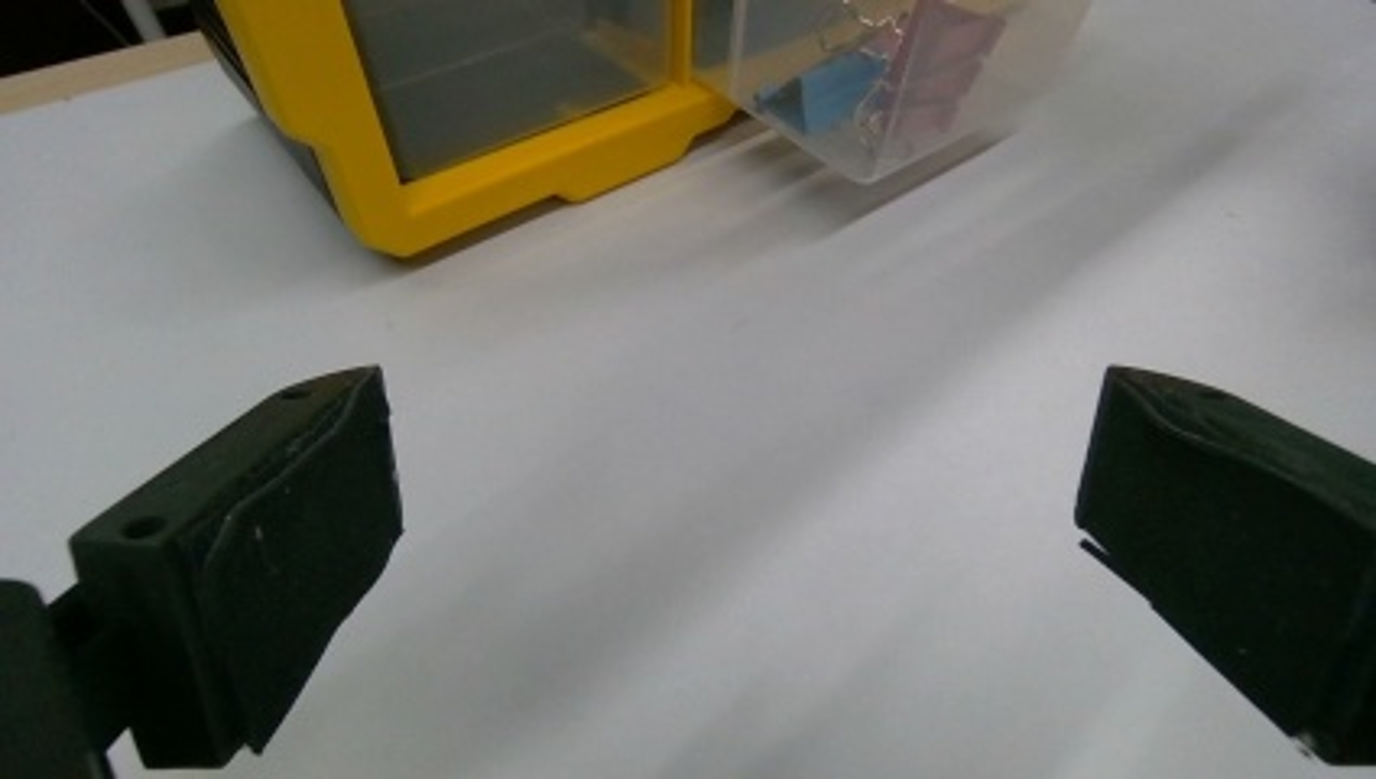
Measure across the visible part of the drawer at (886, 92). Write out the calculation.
Real span: about 12.7 cm
Endpoints: (725, 92), (1040, 92)
Span in the image = 1040 - 725 = 315 px
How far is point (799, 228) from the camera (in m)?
0.252
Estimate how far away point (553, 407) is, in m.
0.191
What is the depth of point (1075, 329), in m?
0.220
